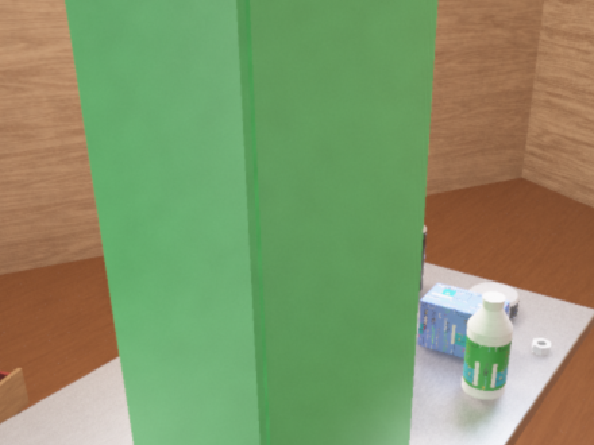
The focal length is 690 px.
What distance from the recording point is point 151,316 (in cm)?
57.6

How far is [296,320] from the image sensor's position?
53.2 centimetres

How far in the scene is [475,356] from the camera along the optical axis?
902 mm

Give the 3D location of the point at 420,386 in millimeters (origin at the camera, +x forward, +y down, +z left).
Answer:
(952, 232, -175)

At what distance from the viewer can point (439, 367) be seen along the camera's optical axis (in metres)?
0.994

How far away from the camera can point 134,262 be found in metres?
0.567

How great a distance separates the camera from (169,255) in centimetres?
53.4

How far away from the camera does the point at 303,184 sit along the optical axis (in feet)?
1.639

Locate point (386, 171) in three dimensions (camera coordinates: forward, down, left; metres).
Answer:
(0.590, -0.043, -0.077)

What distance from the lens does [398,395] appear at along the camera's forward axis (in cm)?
71.8

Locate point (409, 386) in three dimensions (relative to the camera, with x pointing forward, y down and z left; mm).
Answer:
(734, 179, -123)

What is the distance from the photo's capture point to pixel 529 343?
104.8 cm
